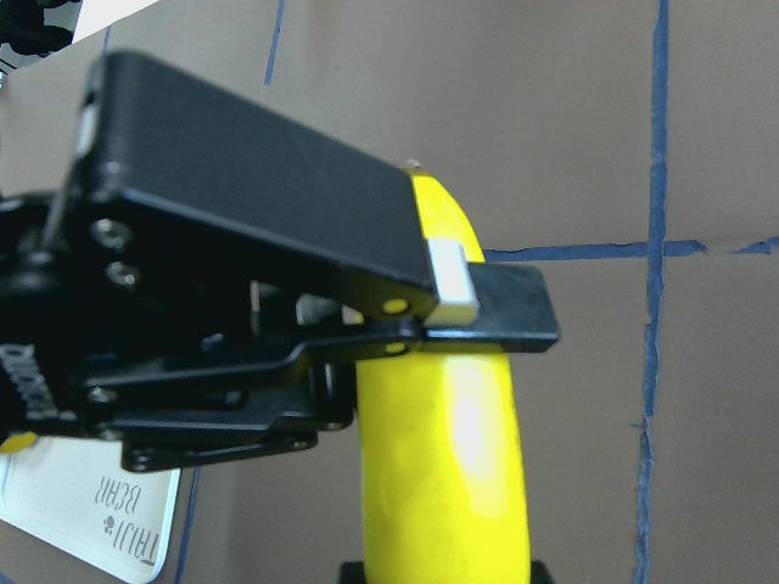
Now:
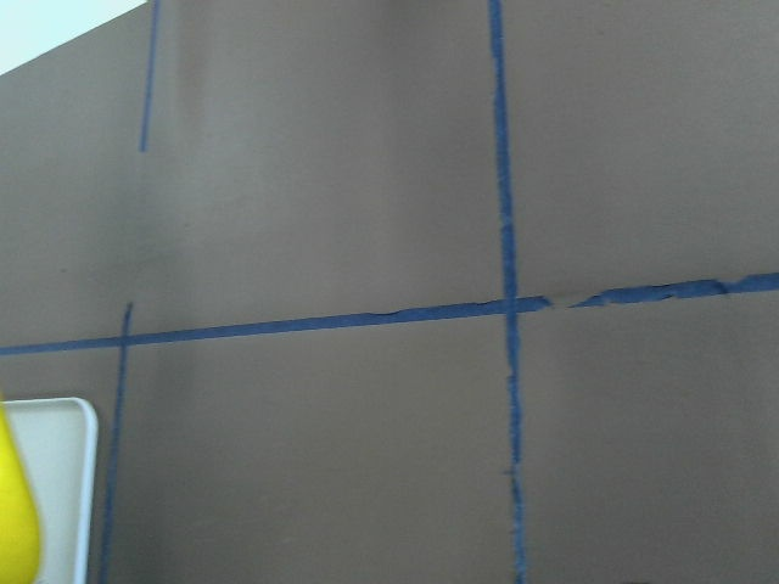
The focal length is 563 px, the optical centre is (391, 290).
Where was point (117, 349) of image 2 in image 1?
hidden
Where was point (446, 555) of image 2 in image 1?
[556, 505]
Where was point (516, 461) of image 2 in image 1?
[649, 414]
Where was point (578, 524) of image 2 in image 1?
[716, 487]
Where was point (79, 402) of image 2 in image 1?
hidden
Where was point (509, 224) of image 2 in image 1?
[662, 162]
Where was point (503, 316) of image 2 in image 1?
[645, 260]
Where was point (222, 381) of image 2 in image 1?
hidden
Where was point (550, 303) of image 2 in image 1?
[705, 248]
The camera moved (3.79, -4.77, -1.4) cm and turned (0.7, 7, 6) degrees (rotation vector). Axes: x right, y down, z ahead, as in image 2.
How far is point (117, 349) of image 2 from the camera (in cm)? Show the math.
In image 1: hidden, so can't triangulate
Depth ≈ 57.6 cm
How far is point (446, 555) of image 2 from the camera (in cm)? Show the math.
In image 1: (556, 505)
Lens distortion: small
Corrected for the turn = (556, 505) rotated by (-0.7, -7, -6) degrees = (505, 492)
Disparity in y = 492 − 555 = -63 px
Pixels from centre = 492 − 290 = 202 px
Depth = (focal length × move down − pixels from centre × move ahead) ÷ disparity = (563 × (-4.77) − 202 × (-1.4)) ÷ (-63) = (-2685.51 − (-282.8)) ÷ (-63) = -2402.71 ÷ (-63) = 38.1 cm
